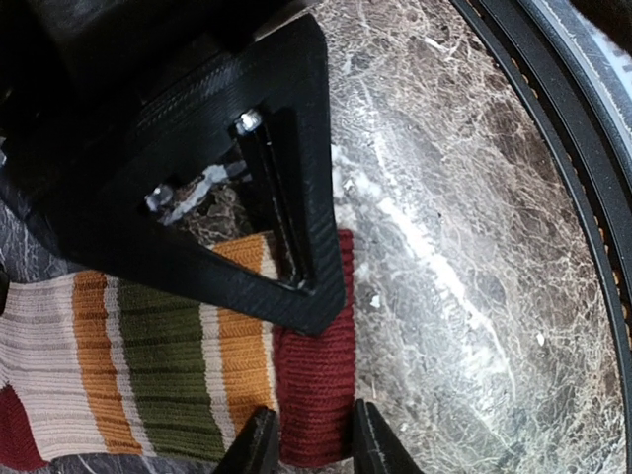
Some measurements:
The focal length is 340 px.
1. What depth does the camera see the surface at (494,122) at in m? Round it. Answer in JSON.
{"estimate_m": 0.12}
2. At what distance from the camera does the surface at (179,274) appear in m? Round it. Answer in JSON.
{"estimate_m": 0.06}
3. Can you tell if the surface at (441,170) is more than 0.2 metres away from the camera? Answer in JSON.
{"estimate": false}
